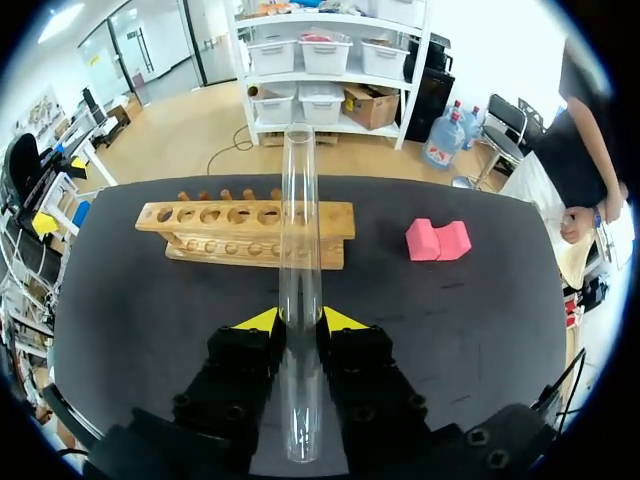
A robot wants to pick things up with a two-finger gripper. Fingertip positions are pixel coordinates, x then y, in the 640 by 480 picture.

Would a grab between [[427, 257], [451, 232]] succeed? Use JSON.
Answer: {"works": false, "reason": "finger_hits_object"}

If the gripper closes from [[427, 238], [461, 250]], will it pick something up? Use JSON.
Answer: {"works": false, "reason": "finger_hits_object"}

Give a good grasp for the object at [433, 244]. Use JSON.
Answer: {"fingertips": [[434, 225], [441, 265]]}

